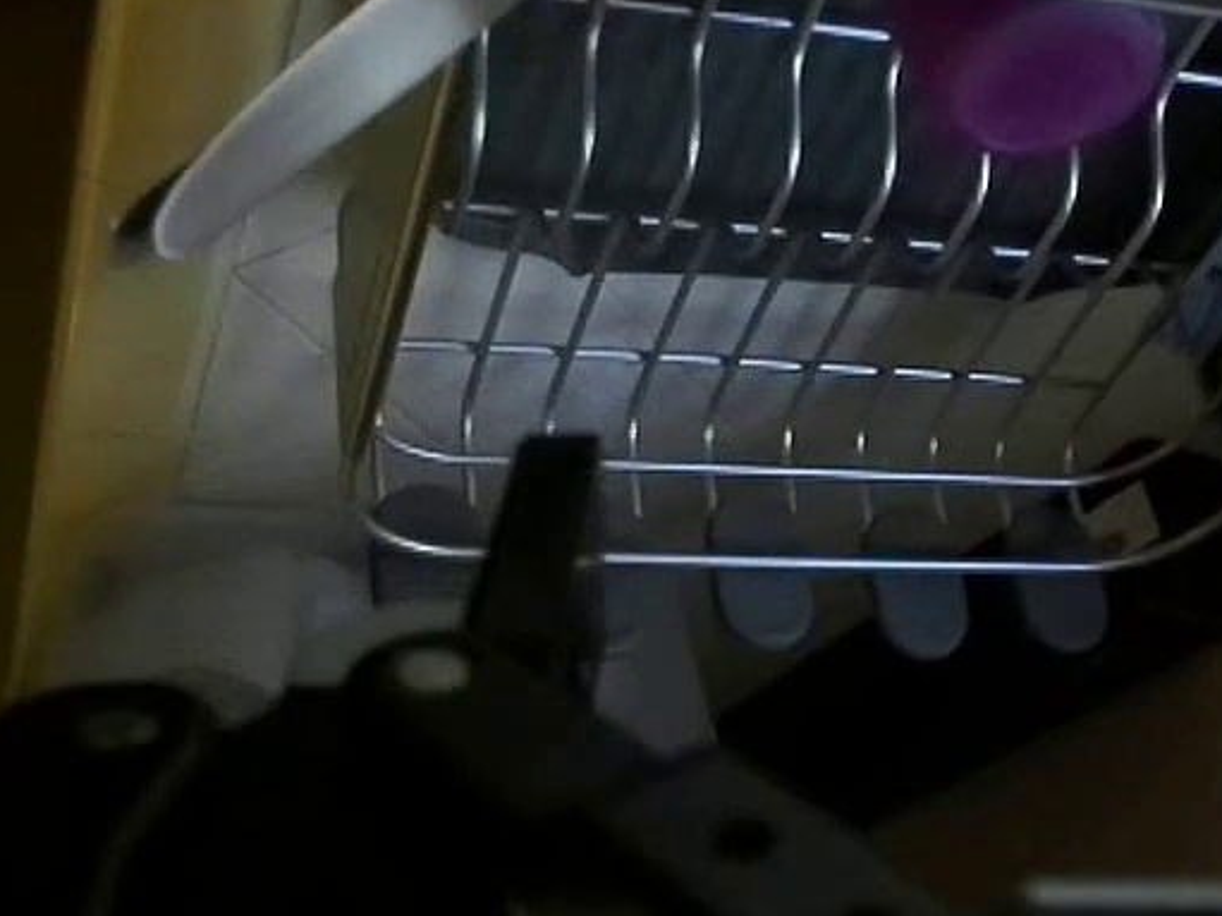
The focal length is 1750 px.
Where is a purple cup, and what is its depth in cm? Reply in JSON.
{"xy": [1034, 68], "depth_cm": 40.0}
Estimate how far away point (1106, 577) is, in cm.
70.1
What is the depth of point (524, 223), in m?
0.55
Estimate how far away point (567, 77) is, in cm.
50.5
